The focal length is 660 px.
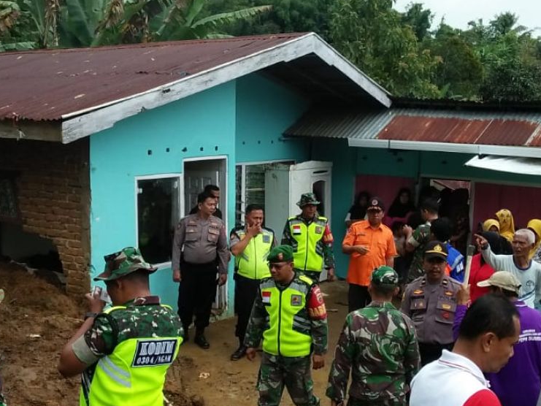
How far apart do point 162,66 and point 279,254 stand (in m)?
3.91

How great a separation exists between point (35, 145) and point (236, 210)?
314 centimetres

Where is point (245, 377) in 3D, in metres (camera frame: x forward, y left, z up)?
(6.96, 0.27, -1.87)

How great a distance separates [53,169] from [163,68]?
188 cm

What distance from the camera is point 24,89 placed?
25.0 ft

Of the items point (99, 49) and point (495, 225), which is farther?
point (99, 49)

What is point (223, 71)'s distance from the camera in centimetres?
758

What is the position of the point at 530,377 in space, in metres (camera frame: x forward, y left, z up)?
(4.19, -1.68, -1.13)

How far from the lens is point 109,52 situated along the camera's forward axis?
9989 mm

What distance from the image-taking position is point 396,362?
4.20 metres

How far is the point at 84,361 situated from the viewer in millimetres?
3082

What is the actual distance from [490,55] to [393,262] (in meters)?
26.4

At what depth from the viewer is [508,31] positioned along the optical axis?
42441 millimetres

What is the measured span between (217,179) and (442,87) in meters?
20.5

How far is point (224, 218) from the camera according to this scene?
864 cm

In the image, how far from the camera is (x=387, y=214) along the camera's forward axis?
10321 millimetres

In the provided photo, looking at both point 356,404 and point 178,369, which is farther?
point 178,369

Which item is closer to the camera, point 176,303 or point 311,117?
point 176,303

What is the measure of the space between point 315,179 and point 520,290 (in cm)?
566

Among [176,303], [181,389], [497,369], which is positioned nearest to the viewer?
[497,369]

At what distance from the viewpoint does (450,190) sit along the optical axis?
10.3 meters

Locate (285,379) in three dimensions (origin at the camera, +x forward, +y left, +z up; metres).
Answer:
(5.13, -0.12, -1.39)

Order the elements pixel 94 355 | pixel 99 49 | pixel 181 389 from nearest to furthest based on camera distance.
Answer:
1. pixel 94 355
2. pixel 181 389
3. pixel 99 49
